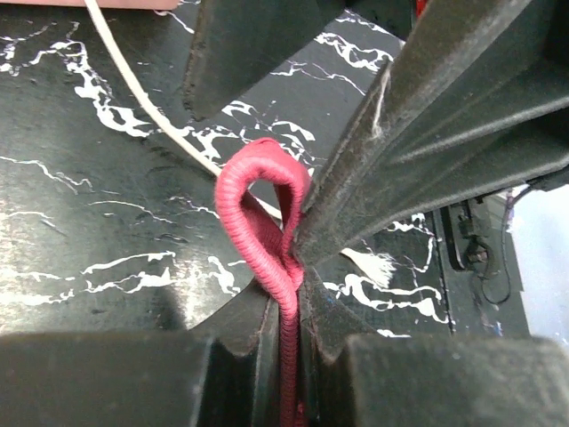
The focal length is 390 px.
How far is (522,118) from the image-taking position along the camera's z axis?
85 millimetres

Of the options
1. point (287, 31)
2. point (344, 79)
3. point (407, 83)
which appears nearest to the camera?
point (407, 83)

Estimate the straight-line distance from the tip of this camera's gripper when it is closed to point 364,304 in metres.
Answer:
0.14

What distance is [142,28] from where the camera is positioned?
243mm

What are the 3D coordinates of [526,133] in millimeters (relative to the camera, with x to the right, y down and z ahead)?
(66, -22, 102)

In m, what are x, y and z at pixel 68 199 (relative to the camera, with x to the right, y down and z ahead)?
(-0.106, -0.007, 0.191)

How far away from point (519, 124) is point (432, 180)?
1.13 inches

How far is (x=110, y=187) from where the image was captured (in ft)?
0.67

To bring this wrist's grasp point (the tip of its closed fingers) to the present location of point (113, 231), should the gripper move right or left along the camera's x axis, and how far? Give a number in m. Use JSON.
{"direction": "left", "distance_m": 0.089}

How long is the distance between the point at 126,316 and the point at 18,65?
138 mm

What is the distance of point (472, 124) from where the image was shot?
8.6cm

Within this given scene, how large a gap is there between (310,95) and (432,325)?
0.21 meters

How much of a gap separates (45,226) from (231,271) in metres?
0.10

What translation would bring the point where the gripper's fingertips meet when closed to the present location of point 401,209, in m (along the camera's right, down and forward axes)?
(0.030, -0.020, -0.044)

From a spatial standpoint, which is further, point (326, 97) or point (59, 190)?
point (326, 97)

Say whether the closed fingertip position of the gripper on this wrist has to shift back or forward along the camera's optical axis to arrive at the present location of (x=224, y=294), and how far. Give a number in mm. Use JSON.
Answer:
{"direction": "forward", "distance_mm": 69}

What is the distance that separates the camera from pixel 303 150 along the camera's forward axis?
285mm

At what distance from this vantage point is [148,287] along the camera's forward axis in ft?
0.65

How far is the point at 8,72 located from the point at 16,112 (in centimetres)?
2.2

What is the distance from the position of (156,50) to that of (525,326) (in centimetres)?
41.1

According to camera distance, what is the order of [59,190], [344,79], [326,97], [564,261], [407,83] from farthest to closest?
[564,261]
[344,79]
[326,97]
[59,190]
[407,83]

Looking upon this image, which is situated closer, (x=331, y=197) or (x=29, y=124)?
(x=331, y=197)

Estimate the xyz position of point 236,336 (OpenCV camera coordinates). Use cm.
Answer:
(-0.9, 2.3, 7.3)

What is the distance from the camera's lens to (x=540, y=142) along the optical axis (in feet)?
0.33

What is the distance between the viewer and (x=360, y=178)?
0.283 ft

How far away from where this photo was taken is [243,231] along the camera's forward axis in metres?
0.09

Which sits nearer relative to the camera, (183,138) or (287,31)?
(287,31)
